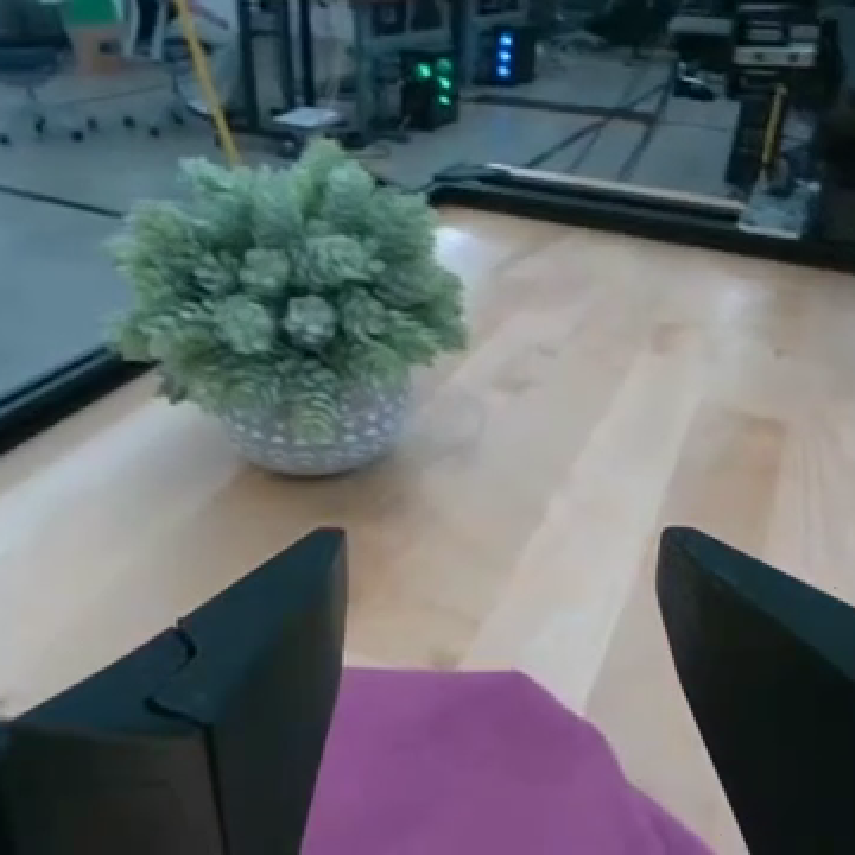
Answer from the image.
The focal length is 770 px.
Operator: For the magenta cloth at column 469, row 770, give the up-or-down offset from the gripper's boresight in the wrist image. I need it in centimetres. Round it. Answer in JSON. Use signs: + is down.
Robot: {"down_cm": 10}
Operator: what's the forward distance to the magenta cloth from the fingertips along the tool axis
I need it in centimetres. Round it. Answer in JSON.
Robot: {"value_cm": 6}
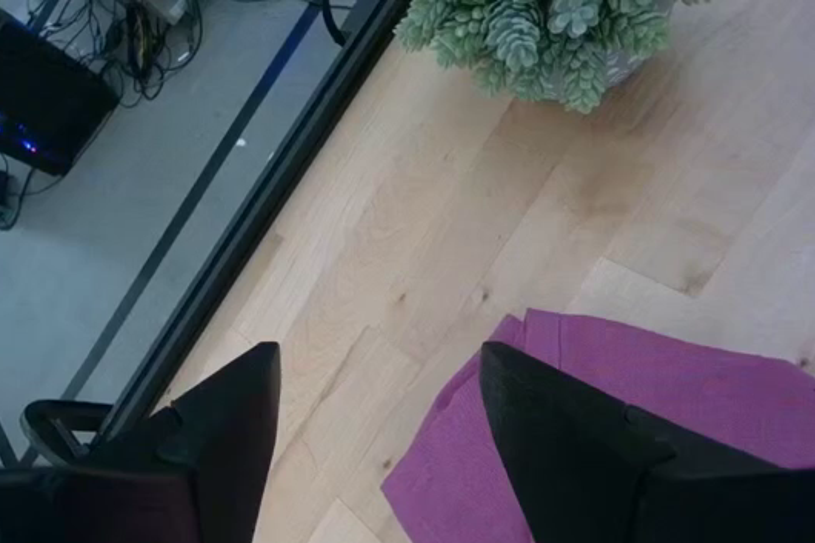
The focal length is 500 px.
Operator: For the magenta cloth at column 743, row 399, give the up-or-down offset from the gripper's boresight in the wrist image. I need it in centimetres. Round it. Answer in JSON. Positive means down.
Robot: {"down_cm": 5}
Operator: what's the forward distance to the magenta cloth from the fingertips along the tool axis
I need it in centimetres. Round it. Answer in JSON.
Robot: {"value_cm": 7}
